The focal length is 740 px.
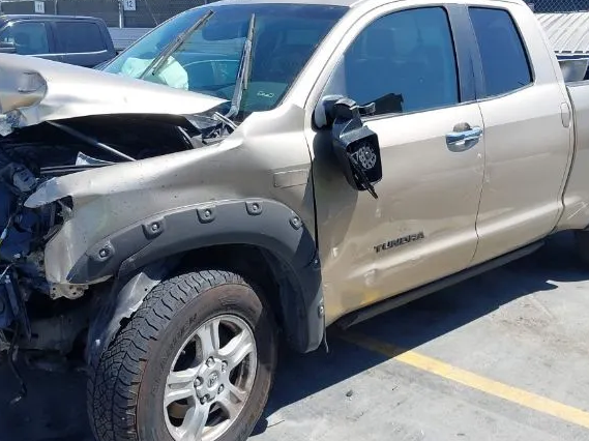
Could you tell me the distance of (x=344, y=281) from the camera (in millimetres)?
3458

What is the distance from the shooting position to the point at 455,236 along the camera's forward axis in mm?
3993

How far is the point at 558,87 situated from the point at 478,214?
112 centimetres

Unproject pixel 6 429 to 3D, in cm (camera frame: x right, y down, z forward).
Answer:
(-135, 98, 346)

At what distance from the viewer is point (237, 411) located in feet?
10.4

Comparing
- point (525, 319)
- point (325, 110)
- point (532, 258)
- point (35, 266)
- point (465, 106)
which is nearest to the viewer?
point (35, 266)

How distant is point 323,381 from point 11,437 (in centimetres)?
155

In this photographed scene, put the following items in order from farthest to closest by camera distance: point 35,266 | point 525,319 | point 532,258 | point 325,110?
1. point 532,258
2. point 525,319
3. point 325,110
4. point 35,266

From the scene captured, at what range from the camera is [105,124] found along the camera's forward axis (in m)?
3.02

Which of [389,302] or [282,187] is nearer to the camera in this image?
[282,187]

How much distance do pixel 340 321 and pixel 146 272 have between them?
1.17 m

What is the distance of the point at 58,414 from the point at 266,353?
3.74 ft

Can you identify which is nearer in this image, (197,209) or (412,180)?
(197,209)

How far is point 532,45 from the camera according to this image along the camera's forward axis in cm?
455

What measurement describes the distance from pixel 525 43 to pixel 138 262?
2946mm

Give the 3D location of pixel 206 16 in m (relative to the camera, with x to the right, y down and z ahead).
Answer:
(-0.49, -1.14, 4.09)

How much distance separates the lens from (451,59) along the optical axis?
13.1 feet

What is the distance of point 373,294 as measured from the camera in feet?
11.9

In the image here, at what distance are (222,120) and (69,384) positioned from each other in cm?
173

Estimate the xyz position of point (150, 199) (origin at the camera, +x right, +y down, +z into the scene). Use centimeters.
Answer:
(-53, -8, 272)

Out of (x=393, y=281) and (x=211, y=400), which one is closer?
(x=211, y=400)

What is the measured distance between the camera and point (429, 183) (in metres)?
3.70

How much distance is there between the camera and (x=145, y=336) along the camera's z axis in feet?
8.92
